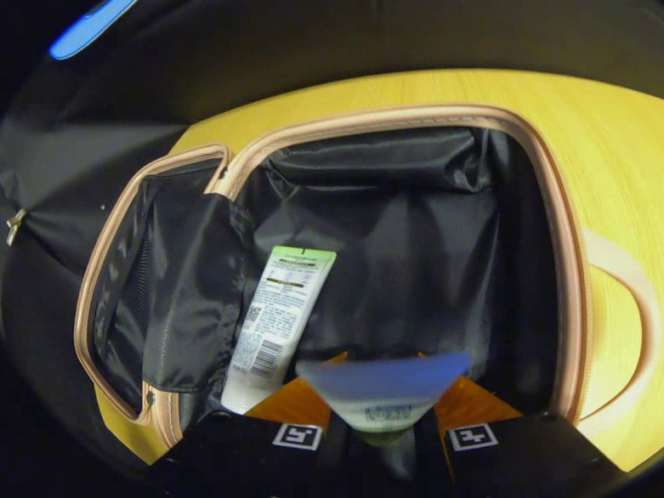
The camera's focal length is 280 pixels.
**Work out how far the surface at column 189, row 73 is from the camera's viewpoint. Answer in mm. Return JSON.**
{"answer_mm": 275}

**Looking at this photo, what's the depth of the surface at column 274, row 107 in mm? Return JSON.**
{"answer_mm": 352}

**Checking: how far is the surface at column 422, row 84 from my camera right now in mm? Return JSON.**
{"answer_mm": 269}

**distance from camera to the white tube at column 278, row 314 in mm? Return JSON.**
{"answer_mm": 180}

